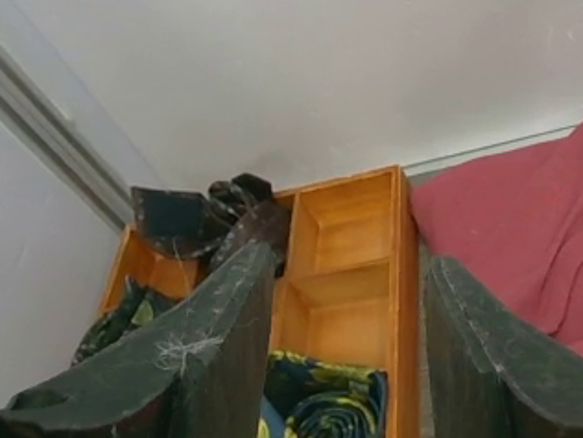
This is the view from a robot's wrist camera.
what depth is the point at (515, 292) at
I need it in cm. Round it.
46 centimetres

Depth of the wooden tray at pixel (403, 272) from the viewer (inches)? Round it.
20 inches

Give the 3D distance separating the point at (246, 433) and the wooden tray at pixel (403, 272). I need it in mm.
395 millimetres

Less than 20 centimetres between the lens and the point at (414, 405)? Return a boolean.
False

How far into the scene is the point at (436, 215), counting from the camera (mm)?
538 millimetres

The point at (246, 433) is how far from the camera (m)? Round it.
0.12 metres

